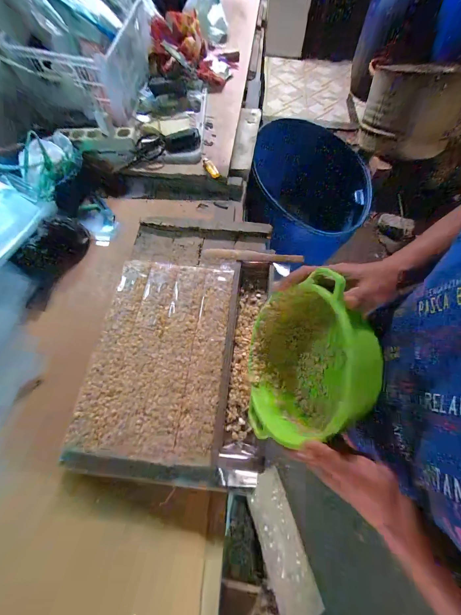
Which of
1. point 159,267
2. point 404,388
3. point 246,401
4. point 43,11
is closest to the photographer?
point 404,388

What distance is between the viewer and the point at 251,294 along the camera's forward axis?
569mm

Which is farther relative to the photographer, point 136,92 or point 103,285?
point 136,92

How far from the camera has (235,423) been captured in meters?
0.478

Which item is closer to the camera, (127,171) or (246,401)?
(246,401)

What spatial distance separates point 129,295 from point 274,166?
66.6 cm

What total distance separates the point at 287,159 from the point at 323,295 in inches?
31.23

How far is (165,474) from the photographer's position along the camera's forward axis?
0.438 metres

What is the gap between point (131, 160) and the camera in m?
0.777

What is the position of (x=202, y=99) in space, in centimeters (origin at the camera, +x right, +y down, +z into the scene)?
(-9.9, -76.6, 89.9)

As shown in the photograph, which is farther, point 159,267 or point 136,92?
point 136,92

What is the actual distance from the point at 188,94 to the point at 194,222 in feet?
1.988

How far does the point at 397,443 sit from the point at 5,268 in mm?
806

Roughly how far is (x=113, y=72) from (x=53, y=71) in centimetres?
16.7

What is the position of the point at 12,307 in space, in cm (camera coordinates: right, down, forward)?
(-49.6, -0.4, 61.4)

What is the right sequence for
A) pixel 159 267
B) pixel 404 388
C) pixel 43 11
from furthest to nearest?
pixel 43 11 > pixel 159 267 > pixel 404 388

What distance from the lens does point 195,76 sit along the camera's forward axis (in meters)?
0.848

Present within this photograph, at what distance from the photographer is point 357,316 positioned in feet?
1.007

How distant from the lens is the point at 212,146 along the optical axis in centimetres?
78.6

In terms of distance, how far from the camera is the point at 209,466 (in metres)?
0.431

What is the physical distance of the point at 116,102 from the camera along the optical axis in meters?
0.780

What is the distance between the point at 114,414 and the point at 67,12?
104.0cm

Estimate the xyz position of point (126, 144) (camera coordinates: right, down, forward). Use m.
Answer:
(-0.308, -0.491, 0.756)
